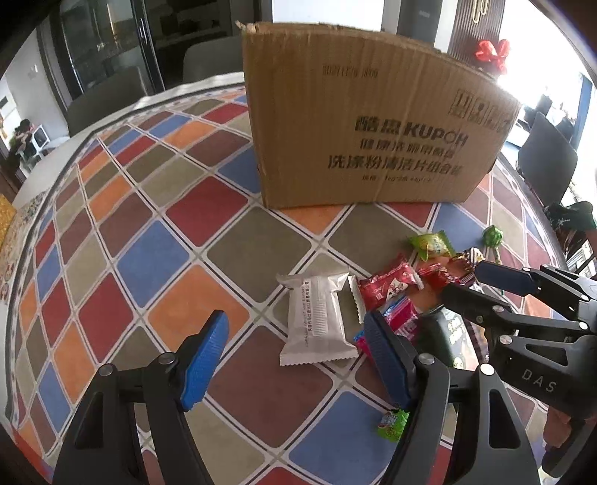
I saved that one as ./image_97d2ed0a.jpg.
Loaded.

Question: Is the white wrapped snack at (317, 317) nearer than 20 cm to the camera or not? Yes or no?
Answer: yes

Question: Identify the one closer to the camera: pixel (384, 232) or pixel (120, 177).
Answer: pixel (384, 232)

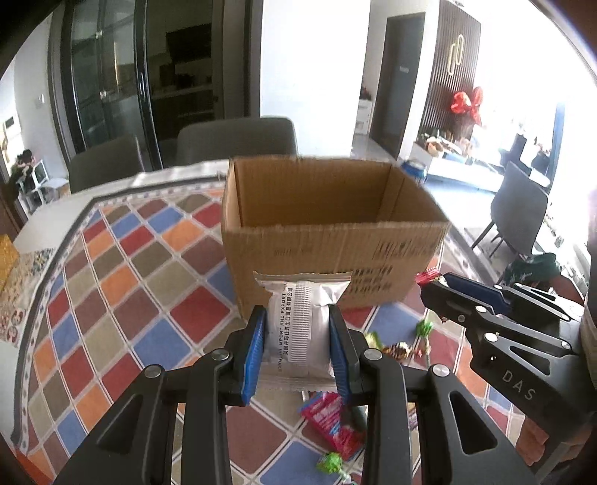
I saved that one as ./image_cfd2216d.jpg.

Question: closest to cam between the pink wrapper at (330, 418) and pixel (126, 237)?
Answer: the pink wrapper at (330, 418)

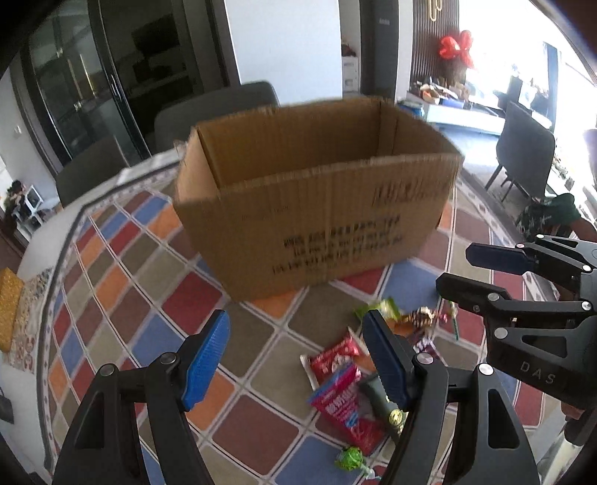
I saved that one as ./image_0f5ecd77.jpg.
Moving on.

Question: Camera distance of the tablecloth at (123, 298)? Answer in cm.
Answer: 26.0 cm

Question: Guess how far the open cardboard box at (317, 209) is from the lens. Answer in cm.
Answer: 15.3 cm

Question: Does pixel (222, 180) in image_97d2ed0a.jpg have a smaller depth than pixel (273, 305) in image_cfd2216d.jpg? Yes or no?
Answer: no

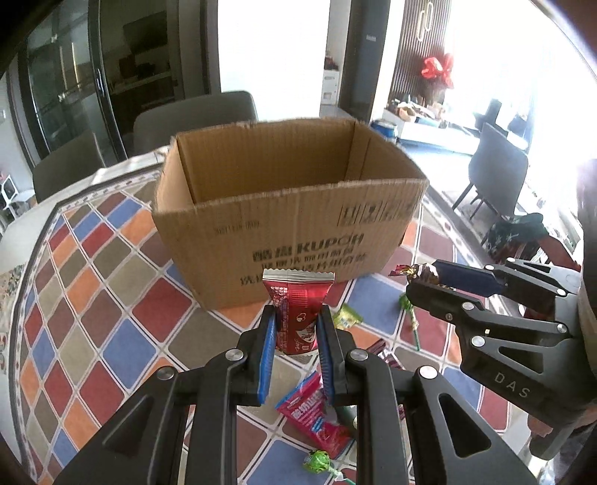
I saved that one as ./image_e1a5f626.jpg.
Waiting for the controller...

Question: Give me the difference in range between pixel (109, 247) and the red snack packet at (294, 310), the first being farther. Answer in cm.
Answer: 18.0 cm

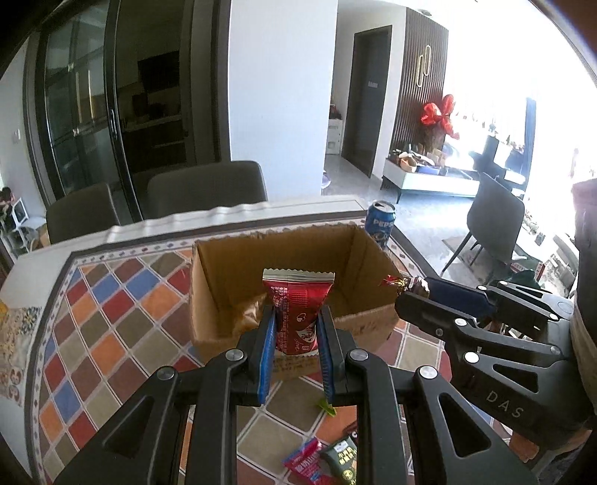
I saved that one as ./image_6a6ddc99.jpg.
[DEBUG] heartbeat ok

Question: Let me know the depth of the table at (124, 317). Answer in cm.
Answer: 32.8 cm

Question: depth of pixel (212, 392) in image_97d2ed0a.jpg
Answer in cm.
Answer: 13.1 cm

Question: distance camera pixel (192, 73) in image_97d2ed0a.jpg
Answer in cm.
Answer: 41.8 cm

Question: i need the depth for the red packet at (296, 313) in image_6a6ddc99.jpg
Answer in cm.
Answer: 11.3 cm

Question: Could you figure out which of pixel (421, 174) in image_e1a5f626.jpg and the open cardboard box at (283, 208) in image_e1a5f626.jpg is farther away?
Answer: pixel (421, 174) in image_e1a5f626.jpg

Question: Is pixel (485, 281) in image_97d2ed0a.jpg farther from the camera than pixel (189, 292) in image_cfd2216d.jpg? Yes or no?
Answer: no

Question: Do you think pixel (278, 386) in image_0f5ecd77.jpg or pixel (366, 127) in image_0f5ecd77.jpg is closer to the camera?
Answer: pixel (278, 386) in image_0f5ecd77.jpg

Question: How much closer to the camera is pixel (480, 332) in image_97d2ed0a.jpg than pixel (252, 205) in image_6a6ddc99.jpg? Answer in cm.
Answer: 49.9 cm

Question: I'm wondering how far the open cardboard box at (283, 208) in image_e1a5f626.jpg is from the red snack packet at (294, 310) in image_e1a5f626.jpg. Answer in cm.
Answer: 7.2 cm

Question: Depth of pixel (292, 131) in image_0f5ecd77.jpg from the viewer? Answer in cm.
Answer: 23.7 cm

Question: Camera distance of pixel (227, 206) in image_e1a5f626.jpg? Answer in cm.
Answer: 13.8 cm

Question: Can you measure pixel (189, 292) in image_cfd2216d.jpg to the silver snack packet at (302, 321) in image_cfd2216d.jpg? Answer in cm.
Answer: 25.3 cm

